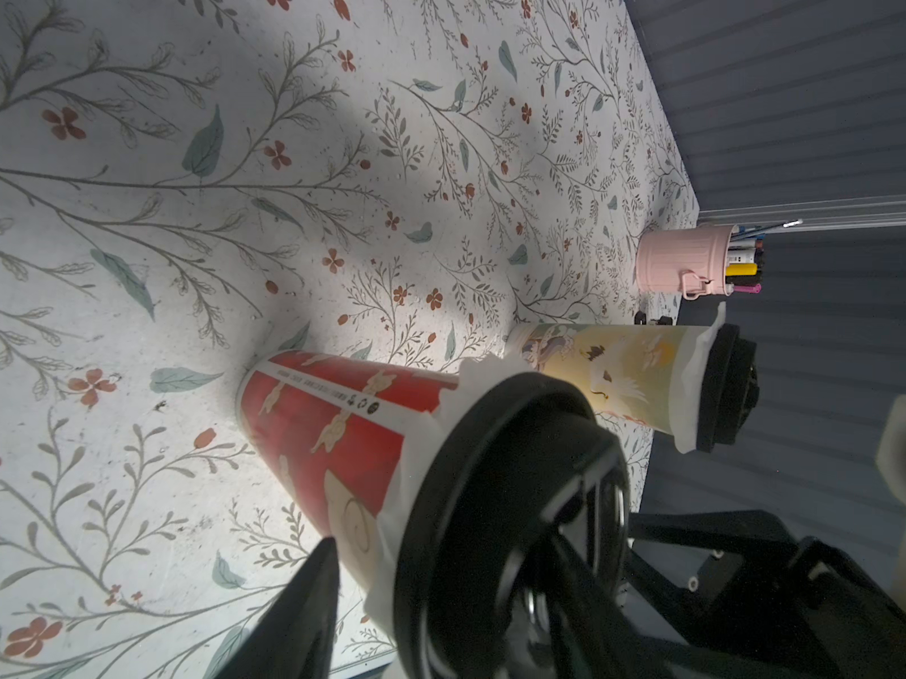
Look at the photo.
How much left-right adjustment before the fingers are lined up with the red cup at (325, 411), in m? I'd say 0.040 m to the left.
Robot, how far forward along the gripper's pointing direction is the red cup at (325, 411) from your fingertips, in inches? Close to 2.0 in.
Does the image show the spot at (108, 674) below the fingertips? Yes.
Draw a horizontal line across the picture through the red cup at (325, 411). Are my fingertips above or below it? The fingertips appear below the red cup at (325, 411) in the picture.
